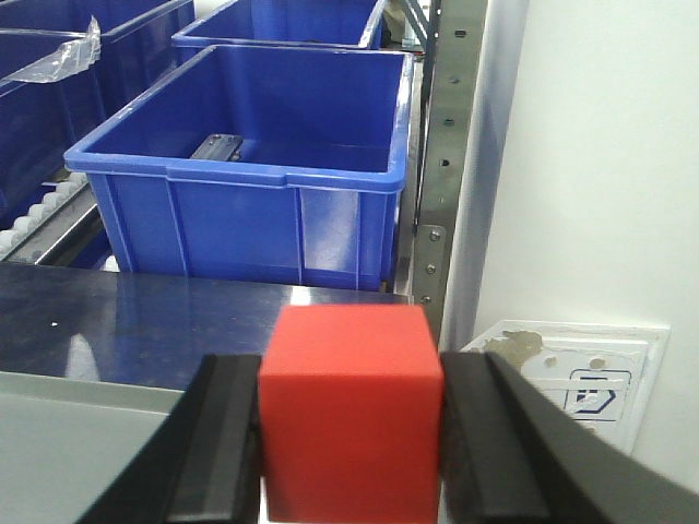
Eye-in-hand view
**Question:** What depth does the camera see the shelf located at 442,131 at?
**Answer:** 25.8 inches.

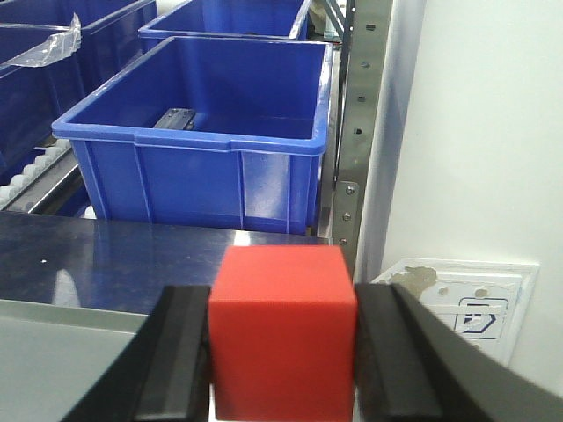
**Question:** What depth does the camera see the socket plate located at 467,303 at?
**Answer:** 33.7 inches.

